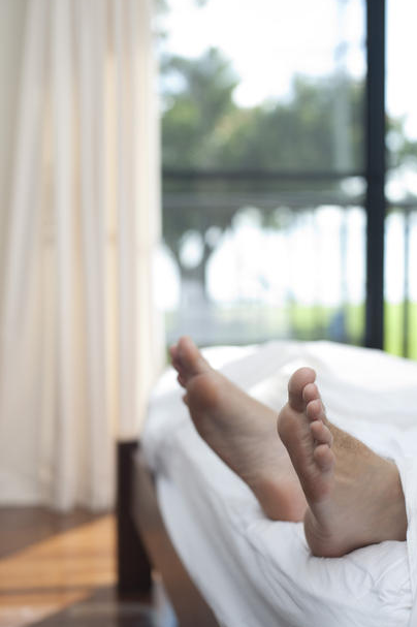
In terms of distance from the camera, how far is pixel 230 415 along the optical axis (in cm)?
104

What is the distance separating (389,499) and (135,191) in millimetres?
2118

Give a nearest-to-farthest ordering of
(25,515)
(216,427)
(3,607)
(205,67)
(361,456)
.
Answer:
(361,456), (216,427), (3,607), (25,515), (205,67)

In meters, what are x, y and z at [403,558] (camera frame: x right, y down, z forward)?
(0.20, 0.25, 0.79)

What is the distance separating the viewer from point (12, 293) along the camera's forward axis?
109 inches

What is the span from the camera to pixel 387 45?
2.90m

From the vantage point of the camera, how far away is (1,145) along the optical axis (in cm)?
285

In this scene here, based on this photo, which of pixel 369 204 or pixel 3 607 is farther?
pixel 369 204

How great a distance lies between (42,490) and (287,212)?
5.36 feet

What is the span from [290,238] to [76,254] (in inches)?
45.5

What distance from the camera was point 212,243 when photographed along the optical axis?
11.5ft

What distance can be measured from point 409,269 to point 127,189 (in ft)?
4.33

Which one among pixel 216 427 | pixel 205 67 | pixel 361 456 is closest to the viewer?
pixel 361 456

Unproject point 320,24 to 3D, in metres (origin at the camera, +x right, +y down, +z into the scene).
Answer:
(0.51, -1.32, 3.53)

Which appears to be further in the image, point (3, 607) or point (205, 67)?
point (205, 67)

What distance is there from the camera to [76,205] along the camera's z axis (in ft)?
9.18

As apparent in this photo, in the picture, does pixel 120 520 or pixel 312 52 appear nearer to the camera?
pixel 120 520

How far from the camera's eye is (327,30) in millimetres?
3539

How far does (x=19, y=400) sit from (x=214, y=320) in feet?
3.45

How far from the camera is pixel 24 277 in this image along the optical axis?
9.09 ft

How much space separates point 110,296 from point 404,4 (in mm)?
1858

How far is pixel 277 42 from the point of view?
3503mm

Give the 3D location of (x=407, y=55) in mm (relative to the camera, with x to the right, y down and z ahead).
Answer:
(893, -1160, 3475)
